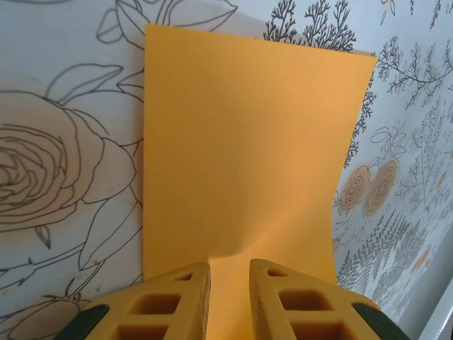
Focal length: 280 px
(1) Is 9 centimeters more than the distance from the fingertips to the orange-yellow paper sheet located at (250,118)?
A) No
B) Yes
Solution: B
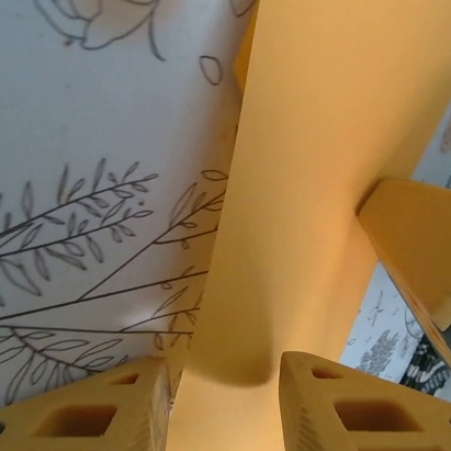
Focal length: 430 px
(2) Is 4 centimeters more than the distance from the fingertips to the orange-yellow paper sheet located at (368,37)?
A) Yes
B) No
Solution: B
